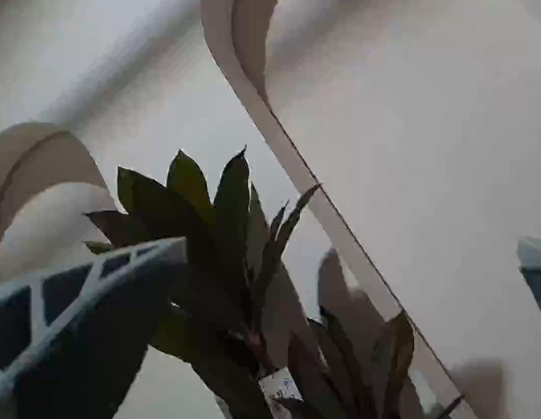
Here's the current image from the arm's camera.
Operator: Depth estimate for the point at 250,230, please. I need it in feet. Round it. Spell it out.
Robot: four feet
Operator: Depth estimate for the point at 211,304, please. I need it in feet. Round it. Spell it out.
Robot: three feet
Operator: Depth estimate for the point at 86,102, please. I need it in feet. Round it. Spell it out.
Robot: five feet
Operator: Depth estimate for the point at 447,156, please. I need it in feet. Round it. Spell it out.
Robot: four feet
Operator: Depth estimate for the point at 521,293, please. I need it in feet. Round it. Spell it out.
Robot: four feet
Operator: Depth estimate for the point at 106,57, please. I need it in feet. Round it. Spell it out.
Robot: five feet
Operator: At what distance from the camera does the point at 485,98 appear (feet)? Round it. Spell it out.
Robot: four feet
